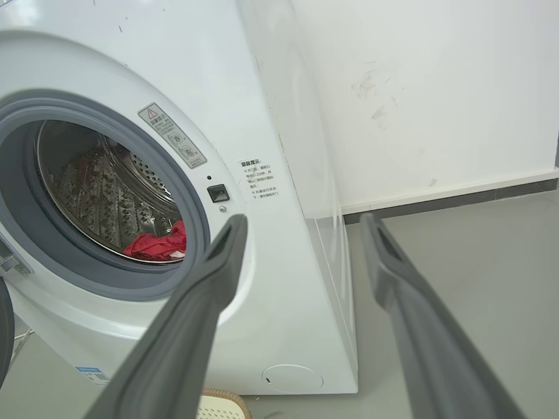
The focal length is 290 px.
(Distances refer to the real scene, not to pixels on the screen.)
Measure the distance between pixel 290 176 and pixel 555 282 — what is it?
708mm

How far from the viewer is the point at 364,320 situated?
69.7 centimetres

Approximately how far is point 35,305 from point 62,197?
20.3 cm

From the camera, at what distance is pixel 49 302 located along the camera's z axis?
54.2cm

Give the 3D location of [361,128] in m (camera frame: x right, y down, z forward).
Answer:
(0.250, -0.248, 0.857)

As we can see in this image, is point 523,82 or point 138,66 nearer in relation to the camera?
point 138,66

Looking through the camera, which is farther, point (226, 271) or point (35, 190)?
point (35, 190)

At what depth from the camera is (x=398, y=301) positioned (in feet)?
0.253

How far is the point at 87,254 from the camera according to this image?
553mm

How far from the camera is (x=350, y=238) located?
0.978 meters

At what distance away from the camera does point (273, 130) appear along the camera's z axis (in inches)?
11.41

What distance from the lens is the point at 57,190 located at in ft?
1.814

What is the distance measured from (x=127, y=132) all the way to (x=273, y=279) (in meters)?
0.257

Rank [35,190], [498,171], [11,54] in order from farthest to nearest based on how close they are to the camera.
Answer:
[498,171] > [35,190] > [11,54]

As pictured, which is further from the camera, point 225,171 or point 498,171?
point 498,171

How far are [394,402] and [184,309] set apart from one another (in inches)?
23.58

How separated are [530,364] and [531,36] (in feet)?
2.482

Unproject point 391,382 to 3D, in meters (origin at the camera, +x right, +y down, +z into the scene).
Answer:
(0.223, 0.345, 0.554)

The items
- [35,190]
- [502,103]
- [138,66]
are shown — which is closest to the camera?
[138,66]

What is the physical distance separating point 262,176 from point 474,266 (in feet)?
2.243

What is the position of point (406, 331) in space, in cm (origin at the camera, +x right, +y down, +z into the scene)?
(3.2, 3.1, 7.1)

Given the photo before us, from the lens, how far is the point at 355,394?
0.559 meters

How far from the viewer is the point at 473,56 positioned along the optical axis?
0.695 meters
